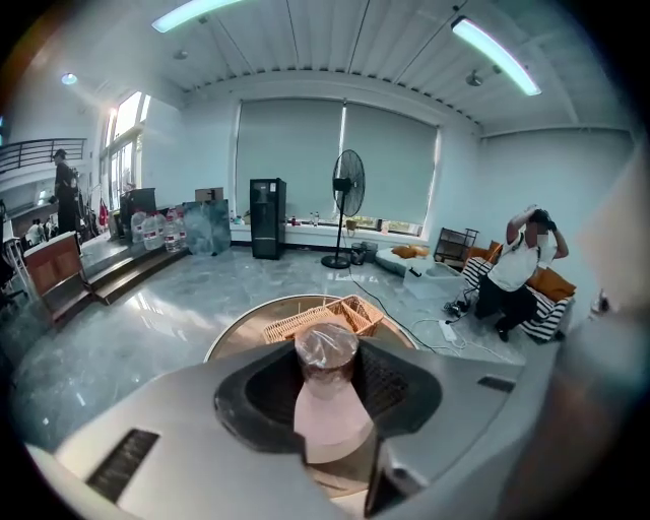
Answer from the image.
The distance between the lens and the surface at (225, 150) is 2.03m.
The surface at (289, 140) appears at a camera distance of 2.19m.
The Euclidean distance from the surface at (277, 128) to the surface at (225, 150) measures 0.98m.
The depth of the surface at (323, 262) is 2.18m.
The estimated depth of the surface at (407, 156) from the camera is 2.30m.
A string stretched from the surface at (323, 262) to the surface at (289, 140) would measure 2.16m.
